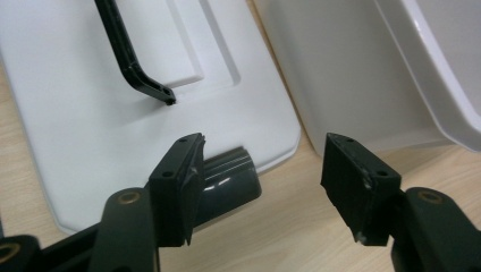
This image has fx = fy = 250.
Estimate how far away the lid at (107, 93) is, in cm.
17.1
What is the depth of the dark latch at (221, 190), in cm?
16.2
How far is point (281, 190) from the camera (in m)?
0.206
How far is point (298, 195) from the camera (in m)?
0.210
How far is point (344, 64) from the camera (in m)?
0.156
